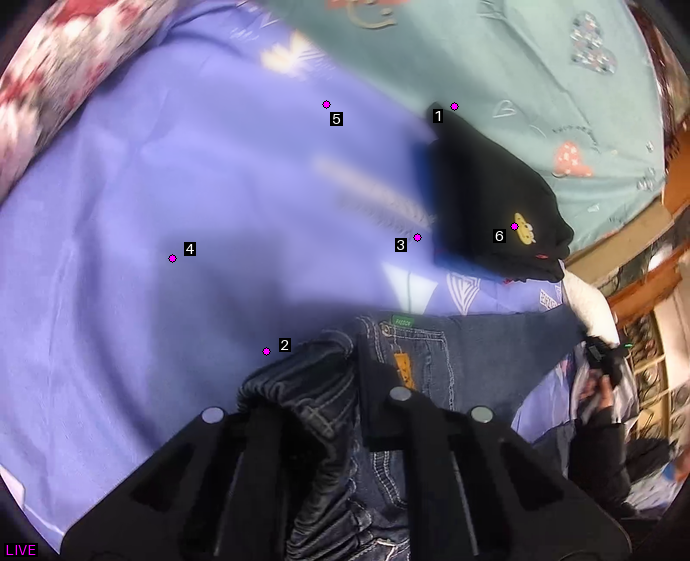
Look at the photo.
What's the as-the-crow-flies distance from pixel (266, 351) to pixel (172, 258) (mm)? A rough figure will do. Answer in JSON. {"answer_mm": 95}
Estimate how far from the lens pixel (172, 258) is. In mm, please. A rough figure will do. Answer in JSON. {"answer_mm": 160}
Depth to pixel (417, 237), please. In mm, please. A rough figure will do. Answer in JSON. {"answer_mm": 302}
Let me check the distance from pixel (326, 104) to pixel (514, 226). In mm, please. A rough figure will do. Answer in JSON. {"answer_mm": 275}
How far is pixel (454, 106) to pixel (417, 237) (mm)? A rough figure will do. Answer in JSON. {"answer_mm": 293}
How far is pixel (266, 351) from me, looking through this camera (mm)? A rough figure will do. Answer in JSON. {"answer_mm": 176}
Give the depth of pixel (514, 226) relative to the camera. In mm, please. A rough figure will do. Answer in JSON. {"answer_mm": 257}
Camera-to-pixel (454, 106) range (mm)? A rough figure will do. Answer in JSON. {"answer_mm": 379}
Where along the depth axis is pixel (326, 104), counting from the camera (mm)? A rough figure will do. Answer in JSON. {"answer_mm": 290}
